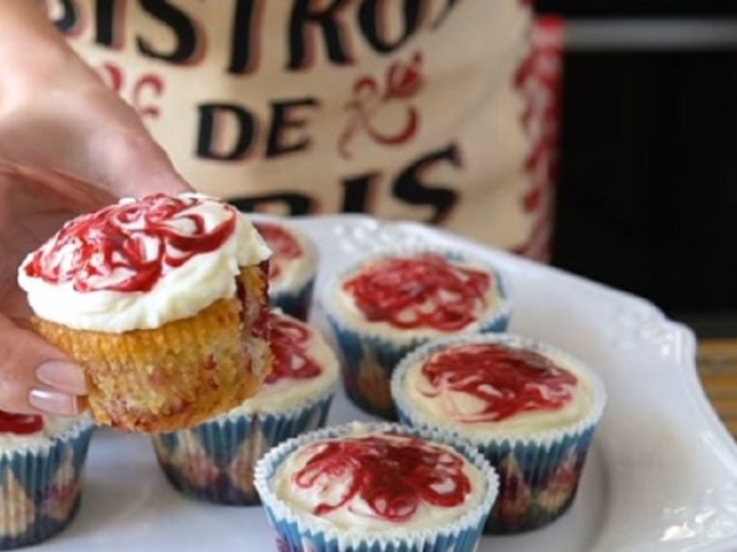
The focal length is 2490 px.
Tell me the distance from the viewpoint to the white frosting swirl @ (170, 286).
70.8cm

For the log: distance between the surface at (425, 541) and the cupcake @ (156, 307)?
10.6cm

What's the depth of the surface at (649, 470) in this frame?
79.1cm

Find the distance between the cupcake @ (156, 307) and the camera.
70.9cm

I want to know how far the surface at (210, 241) is from the white frosting swirl @ (170, 286).
1.7cm

What's the distance to the surface at (210, 241) from the camera position?
71.1cm

So how far is the surface at (231, 501) from the surface at (649, 470)?
13.4cm

